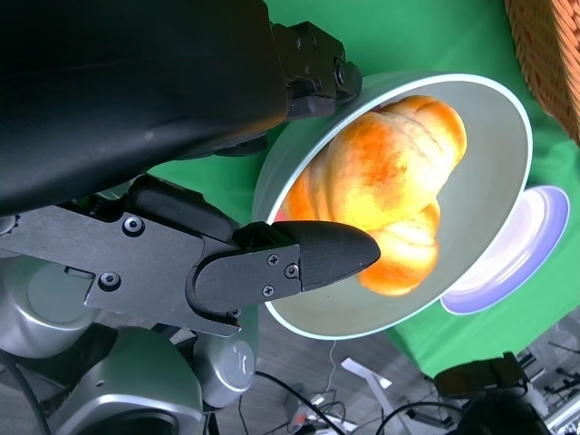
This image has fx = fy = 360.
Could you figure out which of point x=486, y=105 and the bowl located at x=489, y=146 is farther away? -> the bowl located at x=489, y=146
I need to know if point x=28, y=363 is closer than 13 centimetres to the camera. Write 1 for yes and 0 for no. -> 0
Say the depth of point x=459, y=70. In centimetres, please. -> 29.2 centimetres
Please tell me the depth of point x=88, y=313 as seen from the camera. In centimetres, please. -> 31.8 centimetres
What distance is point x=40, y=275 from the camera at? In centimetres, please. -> 29.3 centimetres
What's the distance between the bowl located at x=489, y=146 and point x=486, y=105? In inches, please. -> 1.7 inches
